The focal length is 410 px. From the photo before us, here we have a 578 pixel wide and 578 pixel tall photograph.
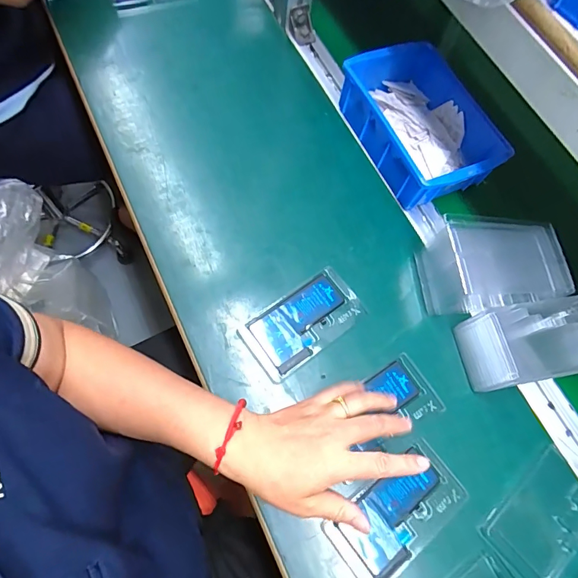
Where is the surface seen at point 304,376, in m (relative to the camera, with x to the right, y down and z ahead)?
(0.016, 0.090, 0.417)

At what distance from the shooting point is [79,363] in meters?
0.350

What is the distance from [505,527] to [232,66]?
650 millimetres

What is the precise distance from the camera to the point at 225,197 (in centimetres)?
48.6

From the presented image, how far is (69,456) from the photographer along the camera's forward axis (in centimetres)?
24.5

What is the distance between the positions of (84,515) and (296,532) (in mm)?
203

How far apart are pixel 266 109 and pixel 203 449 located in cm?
43.2

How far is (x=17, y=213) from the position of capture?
0.749 m

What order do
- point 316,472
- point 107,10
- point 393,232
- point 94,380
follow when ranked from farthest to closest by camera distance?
point 107,10 → point 393,232 → point 94,380 → point 316,472

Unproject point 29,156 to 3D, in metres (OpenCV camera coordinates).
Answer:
(-0.436, -0.222, 0.682)

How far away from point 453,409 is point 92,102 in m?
0.566

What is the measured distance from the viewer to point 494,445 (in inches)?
16.24

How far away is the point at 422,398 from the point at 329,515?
0.151 metres

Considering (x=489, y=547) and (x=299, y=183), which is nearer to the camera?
(x=489, y=547)

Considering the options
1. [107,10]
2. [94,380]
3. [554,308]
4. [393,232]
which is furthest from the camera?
[107,10]

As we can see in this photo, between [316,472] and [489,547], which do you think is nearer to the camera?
[316,472]

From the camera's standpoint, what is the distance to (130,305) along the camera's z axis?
4.137 ft

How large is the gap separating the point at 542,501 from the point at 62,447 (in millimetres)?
426

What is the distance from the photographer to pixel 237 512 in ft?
1.978

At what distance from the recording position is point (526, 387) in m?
0.440

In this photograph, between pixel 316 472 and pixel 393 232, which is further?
pixel 393 232

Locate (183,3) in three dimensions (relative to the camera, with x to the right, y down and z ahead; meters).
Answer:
(-0.154, -0.413, 0.590)

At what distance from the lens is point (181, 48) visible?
58.4 cm
